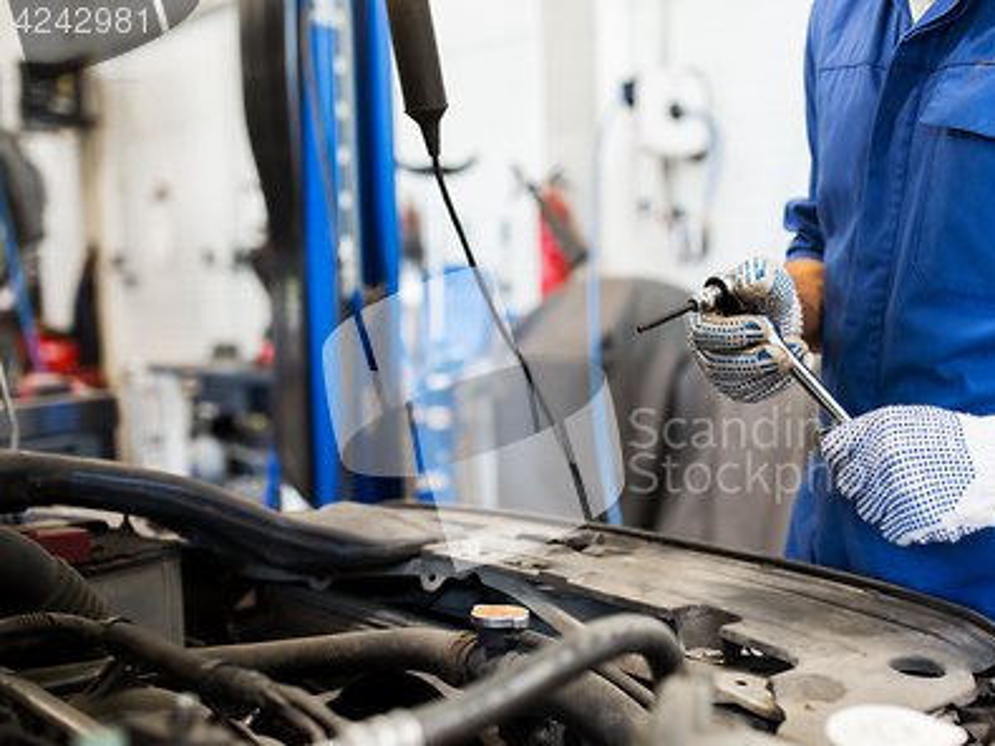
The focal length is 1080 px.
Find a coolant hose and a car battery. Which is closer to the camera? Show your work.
Coolant hose: pixel (444, 664), depth ≈ 66.9 cm
Car battery: pixel (122, 568), depth ≈ 82.7 cm
Compare the depths: 66.9 < 82.7
Closer to the camera: coolant hose
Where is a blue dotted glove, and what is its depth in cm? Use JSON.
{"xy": [940, 470], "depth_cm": 74.6}
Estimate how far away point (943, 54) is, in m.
0.861
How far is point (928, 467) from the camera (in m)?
0.746
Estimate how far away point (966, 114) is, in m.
0.817
